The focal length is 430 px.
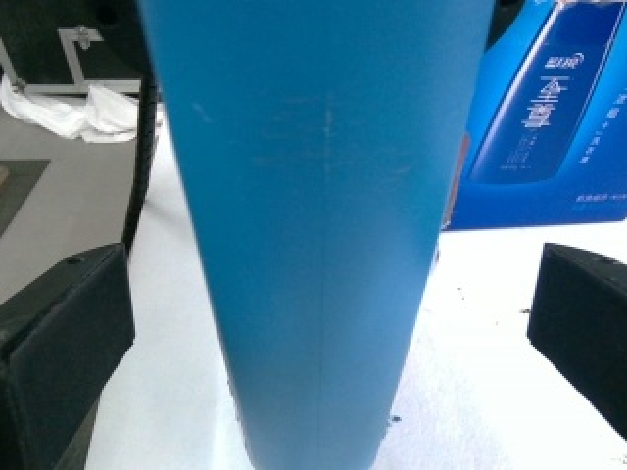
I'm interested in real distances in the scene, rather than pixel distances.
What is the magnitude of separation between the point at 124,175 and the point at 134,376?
1.46 metres

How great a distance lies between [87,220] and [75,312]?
4.744 feet

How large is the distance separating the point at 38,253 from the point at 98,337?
1.38 metres

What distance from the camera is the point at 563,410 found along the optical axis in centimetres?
23.1

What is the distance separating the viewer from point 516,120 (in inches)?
10.72

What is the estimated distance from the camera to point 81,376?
0.236 feet

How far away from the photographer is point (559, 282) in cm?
8.9

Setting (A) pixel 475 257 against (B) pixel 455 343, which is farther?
(A) pixel 475 257

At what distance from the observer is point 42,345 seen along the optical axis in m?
0.06

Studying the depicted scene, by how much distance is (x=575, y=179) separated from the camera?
0.32 m

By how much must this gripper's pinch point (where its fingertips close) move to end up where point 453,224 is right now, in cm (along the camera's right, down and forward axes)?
(10.4, -1.5, 21.9)

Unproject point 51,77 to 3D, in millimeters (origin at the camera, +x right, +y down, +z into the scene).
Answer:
(-1126, -680, 1763)

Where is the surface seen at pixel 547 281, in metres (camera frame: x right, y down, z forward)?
(0.049, 0.010, 0.092)

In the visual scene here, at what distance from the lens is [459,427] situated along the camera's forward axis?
22.1cm

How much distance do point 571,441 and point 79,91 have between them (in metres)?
2.10

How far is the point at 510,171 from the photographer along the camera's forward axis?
0.986ft

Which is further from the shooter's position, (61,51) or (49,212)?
(61,51)

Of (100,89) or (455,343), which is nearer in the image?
(455,343)

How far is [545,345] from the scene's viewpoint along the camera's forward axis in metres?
0.10

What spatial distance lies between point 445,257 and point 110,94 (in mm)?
1737

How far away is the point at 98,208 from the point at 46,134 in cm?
61.3

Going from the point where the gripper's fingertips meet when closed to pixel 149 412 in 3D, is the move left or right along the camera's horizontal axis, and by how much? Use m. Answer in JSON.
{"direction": "left", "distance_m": 0.087}

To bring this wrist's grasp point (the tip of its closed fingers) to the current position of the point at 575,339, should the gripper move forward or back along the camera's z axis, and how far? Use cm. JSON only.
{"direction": "back", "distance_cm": 2.7}

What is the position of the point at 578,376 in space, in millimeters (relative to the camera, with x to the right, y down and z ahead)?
(52, 28, 86)

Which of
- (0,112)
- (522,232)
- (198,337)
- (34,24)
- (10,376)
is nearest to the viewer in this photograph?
(10,376)

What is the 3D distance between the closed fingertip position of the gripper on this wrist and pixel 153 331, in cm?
17.7

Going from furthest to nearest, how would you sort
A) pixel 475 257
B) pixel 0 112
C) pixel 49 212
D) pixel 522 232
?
pixel 0 112, pixel 49 212, pixel 522 232, pixel 475 257
